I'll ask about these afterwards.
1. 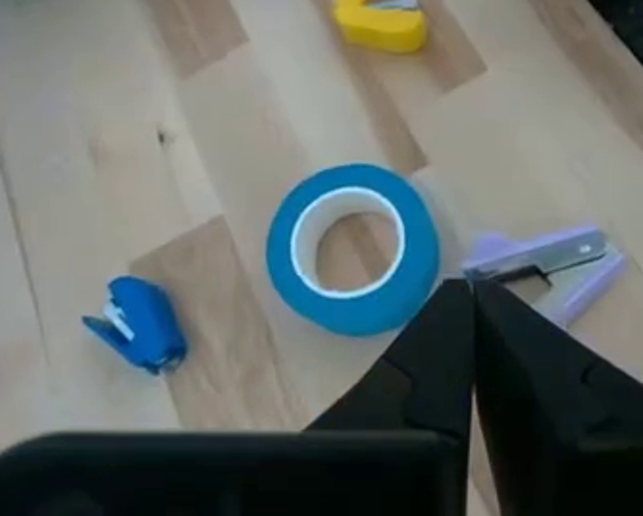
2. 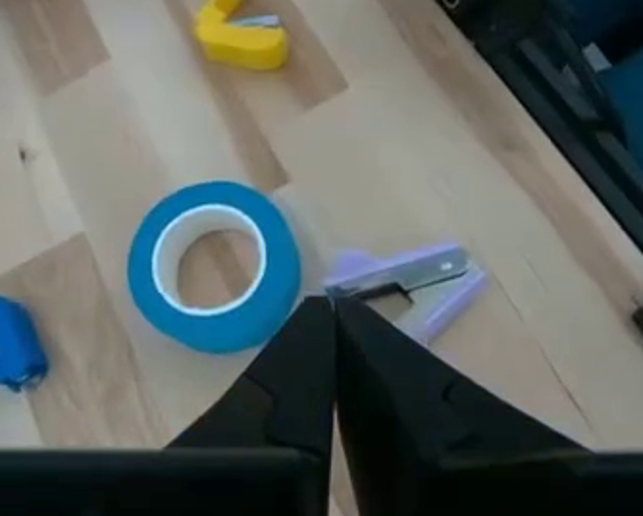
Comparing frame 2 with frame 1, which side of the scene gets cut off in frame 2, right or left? Left
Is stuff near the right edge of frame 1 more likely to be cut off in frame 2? No
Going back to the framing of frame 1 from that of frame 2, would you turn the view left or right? Left
